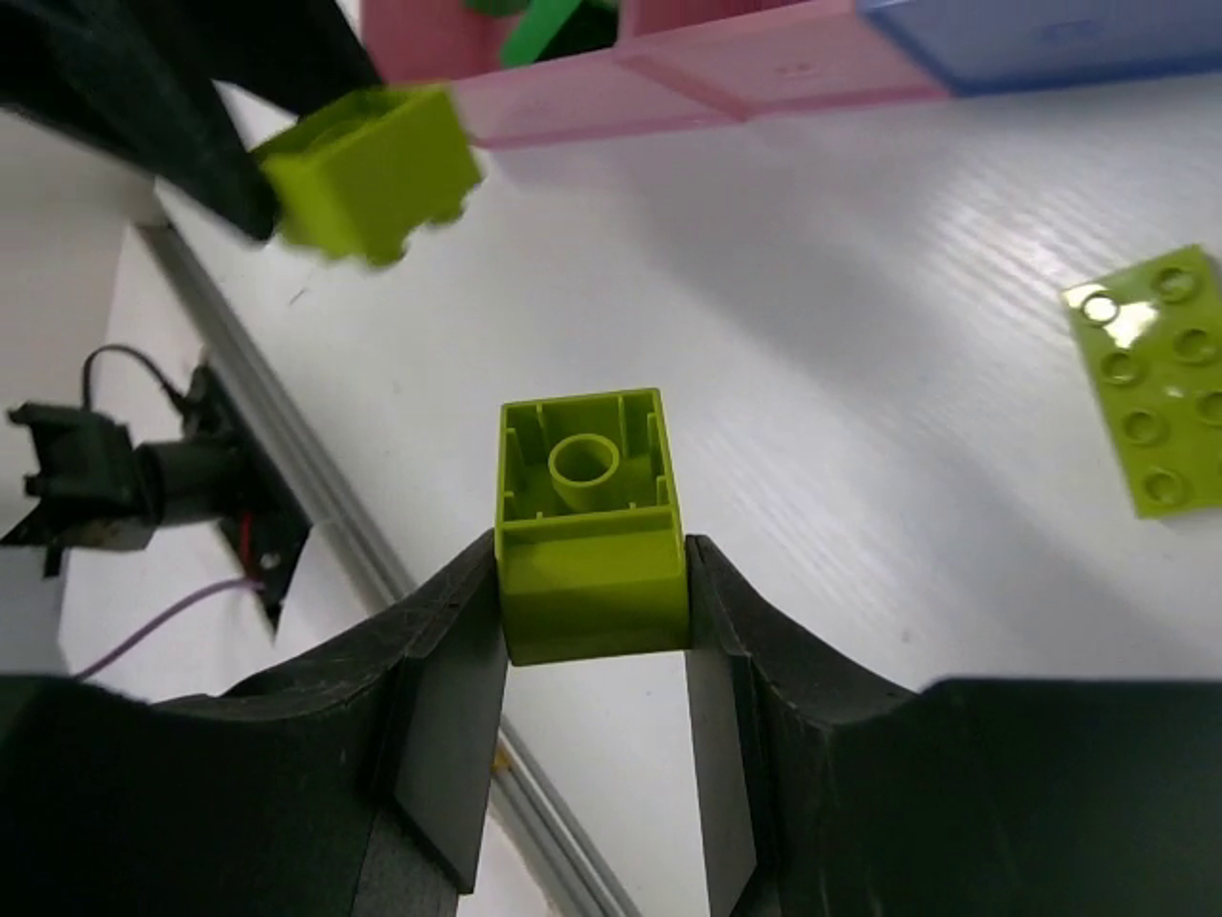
Can you confirm whether the yellow-green lego at (x=379, y=163) is narrower than 7.3 cm? Format: JSON -> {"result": true}
Okay, so there's the yellow-green lego at (x=379, y=163). Is the medium blue bin at (x=982, y=46) closer to the camera than that, or farther? Format: JSON -> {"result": "farther"}
Would a person carrying the yellow-green lego at (x=379, y=163) over to the medium blue bin at (x=982, y=46) have to move it toward the right or the left side of the photo? Format: JSON -> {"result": "right"}
